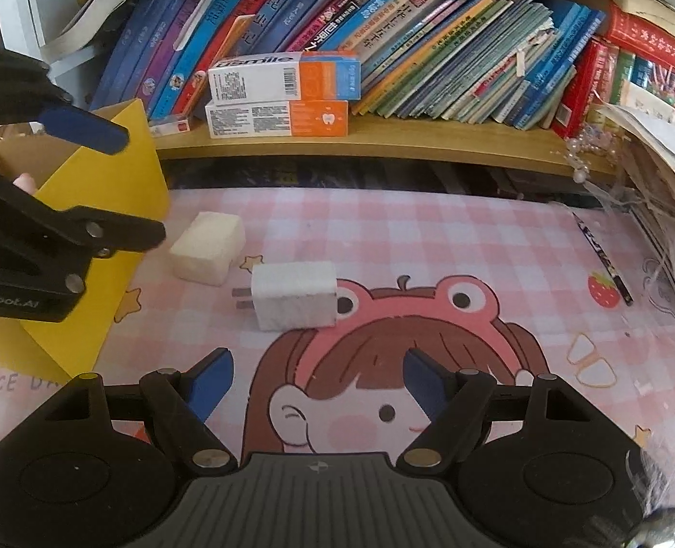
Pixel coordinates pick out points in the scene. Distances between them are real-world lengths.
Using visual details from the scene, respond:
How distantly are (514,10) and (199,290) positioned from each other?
415 millimetres

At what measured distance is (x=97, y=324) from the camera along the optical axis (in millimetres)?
212

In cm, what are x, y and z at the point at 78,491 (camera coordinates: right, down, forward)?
(-3.9, 3.4, 3.6)

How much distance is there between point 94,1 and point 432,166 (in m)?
0.494

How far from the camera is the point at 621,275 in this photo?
10.39 inches

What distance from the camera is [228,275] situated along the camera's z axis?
0.266 meters

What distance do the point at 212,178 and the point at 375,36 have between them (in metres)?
0.238

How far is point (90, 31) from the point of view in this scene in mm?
248

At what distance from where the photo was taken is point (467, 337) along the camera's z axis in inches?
9.00

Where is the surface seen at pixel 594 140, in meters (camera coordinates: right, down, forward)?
(0.321, -0.161, 0.337)

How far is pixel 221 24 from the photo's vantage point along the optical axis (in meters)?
0.299

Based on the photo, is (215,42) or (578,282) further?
(215,42)

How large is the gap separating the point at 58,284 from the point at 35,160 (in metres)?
0.330

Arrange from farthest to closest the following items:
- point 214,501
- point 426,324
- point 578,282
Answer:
point 578,282
point 426,324
point 214,501

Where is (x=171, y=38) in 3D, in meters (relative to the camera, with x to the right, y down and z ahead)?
(-0.181, -0.264, 0.305)

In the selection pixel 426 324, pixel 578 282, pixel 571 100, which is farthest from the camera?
pixel 571 100

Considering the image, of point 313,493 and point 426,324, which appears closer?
point 313,493

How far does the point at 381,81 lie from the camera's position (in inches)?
13.44

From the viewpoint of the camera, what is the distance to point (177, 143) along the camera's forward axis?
13.50 inches

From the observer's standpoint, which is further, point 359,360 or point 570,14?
point 570,14

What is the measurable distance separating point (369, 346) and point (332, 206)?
149 millimetres

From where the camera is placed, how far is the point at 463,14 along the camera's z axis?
27.4cm

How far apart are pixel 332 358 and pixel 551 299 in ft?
0.583
